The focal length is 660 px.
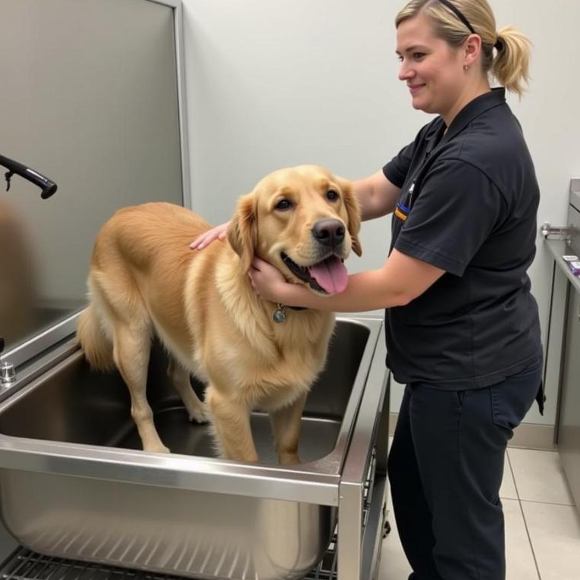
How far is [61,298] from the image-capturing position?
184 centimetres

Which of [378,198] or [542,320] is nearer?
[378,198]

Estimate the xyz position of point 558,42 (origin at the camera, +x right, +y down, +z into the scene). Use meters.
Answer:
(0.90, -0.83, 2.25)

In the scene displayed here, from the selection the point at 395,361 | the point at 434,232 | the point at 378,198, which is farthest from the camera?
the point at 378,198

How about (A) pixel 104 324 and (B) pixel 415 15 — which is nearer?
(B) pixel 415 15

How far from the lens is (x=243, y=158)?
255 cm

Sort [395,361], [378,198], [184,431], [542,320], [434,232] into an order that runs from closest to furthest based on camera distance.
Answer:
[434,232] < [395,361] < [378,198] < [184,431] < [542,320]

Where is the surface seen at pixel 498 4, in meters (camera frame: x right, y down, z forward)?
(0.70, -0.96, 2.25)

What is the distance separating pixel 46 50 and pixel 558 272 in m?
1.85

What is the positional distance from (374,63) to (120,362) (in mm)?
1390

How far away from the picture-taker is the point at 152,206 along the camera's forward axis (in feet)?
6.03

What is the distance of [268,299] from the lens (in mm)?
1340

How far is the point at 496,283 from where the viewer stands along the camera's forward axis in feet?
4.05

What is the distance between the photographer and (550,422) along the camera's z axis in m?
2.60

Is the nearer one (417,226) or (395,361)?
(417,226)

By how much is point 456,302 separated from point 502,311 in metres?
0.09

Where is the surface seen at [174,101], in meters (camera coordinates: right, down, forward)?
(-0.43, -0.71, 2.47)

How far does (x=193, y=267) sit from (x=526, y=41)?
86 centimetres

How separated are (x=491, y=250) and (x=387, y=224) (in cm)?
131

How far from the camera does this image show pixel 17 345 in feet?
5.38

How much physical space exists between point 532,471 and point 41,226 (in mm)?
1916

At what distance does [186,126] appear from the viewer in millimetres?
2558

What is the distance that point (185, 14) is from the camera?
8.06ft
